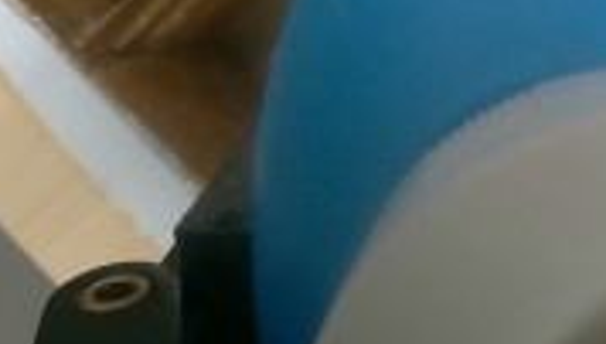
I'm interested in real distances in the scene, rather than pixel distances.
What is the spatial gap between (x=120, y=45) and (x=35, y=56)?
190 mm

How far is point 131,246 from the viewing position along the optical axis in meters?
0.56

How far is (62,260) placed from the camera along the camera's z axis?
22.68 inches

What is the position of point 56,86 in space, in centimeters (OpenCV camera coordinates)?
(-16.3, -5.9, 53.8)

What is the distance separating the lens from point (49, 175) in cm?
56.3

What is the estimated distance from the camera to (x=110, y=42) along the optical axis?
0.36 metres

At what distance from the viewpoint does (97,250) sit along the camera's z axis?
567 millimetres

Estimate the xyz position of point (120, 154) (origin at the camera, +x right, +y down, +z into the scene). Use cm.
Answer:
(-12.0, -1.3, 53.7)

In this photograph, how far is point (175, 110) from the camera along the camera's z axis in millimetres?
371

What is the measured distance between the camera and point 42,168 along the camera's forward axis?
56.3cm

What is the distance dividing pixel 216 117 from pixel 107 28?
7.7 cm

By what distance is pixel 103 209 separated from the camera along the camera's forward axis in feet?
1.83

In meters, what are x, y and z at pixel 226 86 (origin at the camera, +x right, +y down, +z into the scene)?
(-0.042, -0.049, 0.438)

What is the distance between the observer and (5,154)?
0.57m
